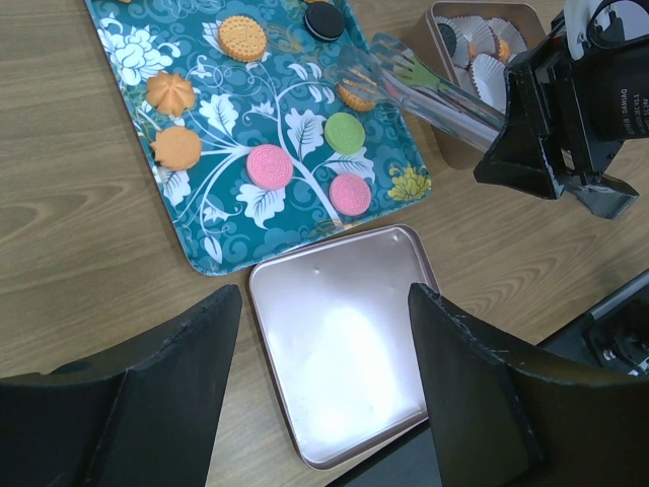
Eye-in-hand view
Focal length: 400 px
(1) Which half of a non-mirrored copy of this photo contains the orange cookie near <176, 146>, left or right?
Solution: Left
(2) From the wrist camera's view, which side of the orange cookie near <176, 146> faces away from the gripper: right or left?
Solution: Left
